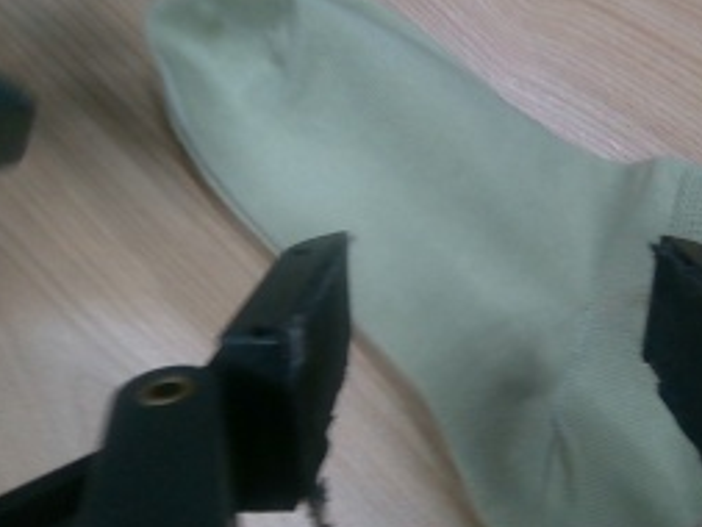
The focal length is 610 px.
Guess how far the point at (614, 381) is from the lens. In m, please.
0.137 meters from the camera.
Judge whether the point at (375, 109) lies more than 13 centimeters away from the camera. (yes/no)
yes
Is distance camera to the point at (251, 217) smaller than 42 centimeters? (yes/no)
yes
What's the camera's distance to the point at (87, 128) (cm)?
Its depth is about 20.3 centimeters.
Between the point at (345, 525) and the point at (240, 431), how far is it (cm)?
Around 7.9 centimeters, point to point.
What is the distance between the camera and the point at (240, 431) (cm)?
I'd say 7.5 centimeters.
